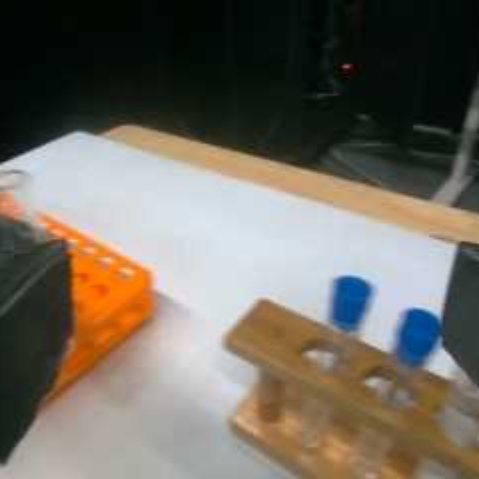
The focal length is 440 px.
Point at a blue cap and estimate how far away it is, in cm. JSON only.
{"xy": [420, 326], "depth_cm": 16.2}
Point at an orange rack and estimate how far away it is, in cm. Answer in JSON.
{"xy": [112, 282], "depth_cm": 31.3}
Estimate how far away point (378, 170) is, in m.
1.837
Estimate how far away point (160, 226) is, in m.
0.454
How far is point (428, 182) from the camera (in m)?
1.725
